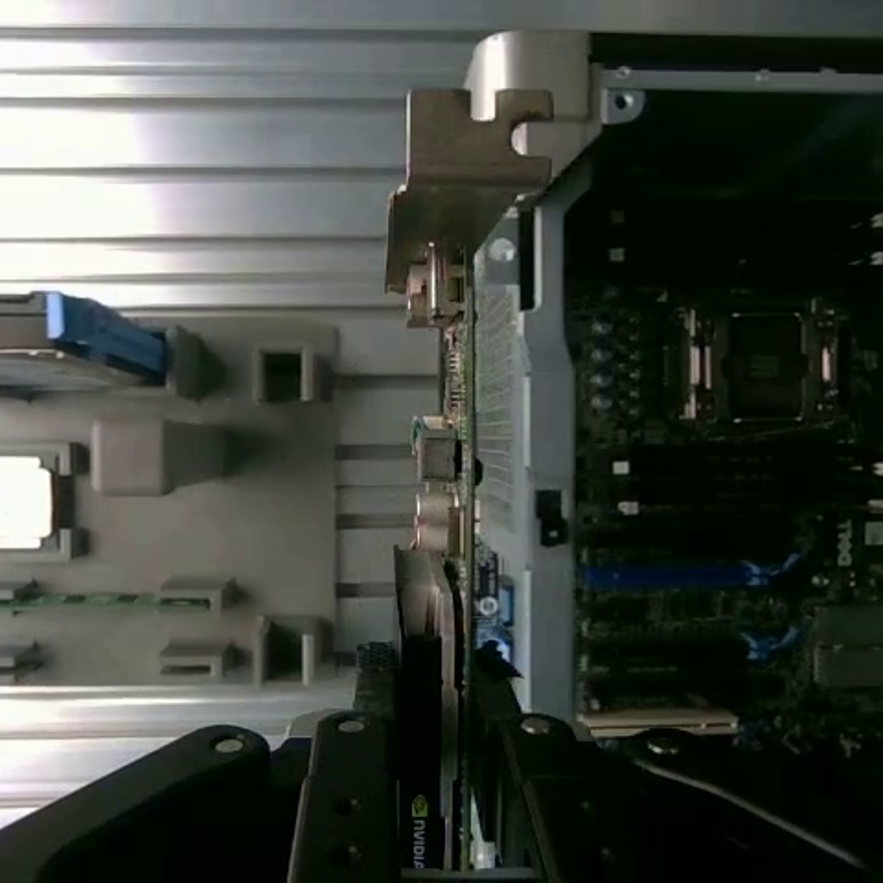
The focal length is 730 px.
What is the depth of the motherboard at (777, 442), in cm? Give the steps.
Real span ≈ 30.1 cm
Edges: (777, 203), (777, 738)
Span in the image = 738 - 203 = 535 px
Distance = focal length × real span / span in the image = 730 × 30.1 / 535 = 41.1 cm
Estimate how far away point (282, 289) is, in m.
0.41
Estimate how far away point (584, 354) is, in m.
0.40
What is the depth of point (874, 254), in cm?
39.1
